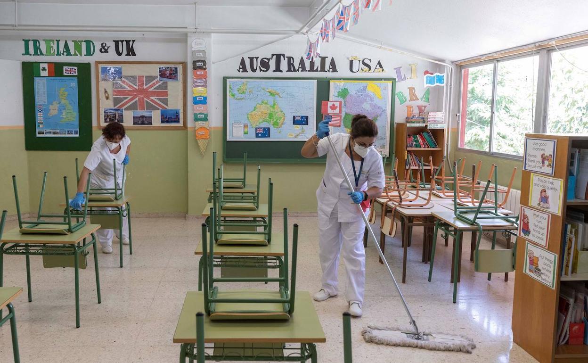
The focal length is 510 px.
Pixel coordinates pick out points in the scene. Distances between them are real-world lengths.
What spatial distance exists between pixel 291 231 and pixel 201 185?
62.9 inches

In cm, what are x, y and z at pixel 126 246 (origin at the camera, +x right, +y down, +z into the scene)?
(-173, 67, 522)

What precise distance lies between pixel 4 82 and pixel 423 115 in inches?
212

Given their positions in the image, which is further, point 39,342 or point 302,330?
point 39,342

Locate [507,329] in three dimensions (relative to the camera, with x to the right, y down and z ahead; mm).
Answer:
(1402, 972, 3318)

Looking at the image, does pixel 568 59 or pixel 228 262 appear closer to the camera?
pixel 228 262

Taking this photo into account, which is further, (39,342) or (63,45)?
(63,45)

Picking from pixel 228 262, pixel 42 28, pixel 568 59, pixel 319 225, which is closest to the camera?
pixel 228 262

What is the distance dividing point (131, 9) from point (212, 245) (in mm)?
5417

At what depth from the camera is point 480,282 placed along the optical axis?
428 centimetres

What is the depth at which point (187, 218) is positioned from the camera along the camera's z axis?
6.74 meters

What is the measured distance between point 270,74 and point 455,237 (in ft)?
12.3

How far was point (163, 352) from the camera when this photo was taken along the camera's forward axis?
2.89 meters

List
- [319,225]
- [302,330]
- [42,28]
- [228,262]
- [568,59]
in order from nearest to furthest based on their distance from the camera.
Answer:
[302,330] → [228,262] → [319,225] → [568,59] → [42,28]

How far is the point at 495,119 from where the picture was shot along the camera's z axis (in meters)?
6.02

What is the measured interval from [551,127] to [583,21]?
117 centimetres

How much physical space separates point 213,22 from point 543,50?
3845 millimetres

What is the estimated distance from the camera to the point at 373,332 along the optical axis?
3.17m

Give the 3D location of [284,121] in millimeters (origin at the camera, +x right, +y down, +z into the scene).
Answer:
(-123, -805, 6773)

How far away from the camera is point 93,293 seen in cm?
385

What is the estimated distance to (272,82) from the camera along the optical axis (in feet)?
21.9

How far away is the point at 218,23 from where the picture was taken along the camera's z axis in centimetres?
645

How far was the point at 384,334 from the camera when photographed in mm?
3129
